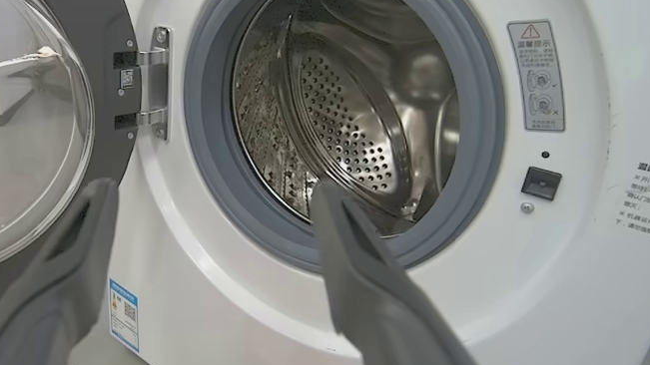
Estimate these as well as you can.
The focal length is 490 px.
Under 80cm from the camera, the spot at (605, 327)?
Yes.
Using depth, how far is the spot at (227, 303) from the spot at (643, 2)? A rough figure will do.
0.49m.
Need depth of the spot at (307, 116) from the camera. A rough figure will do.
0.93m.
